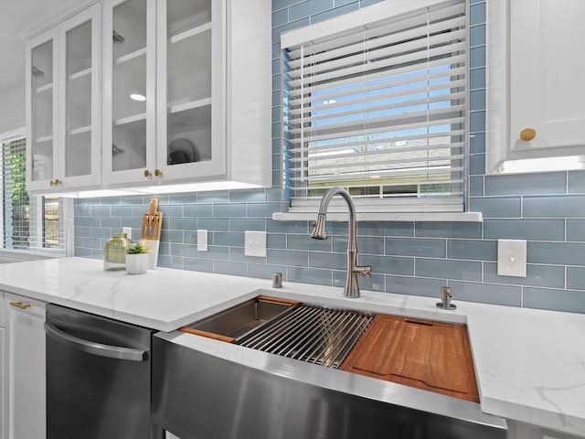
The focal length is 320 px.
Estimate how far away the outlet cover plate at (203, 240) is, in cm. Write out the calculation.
Edges: (202, 229), (202, 251)
Physical size ~ 12.3 cm
Size in the image = 251 - 229 = 22 px
Depth = focal length * physical size / size in the image = 320 * 12.3 / 22 = 178.9 cm
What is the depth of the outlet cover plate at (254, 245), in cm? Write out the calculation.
Edges: (255, 230), (255, 256)
Physical size ~ 13.2 cm
Size in the image = 256 - 230 = 26 px
Depth = focal length * physical size / size in the image = 320 * 13.2 / 26 = 162.5 cm
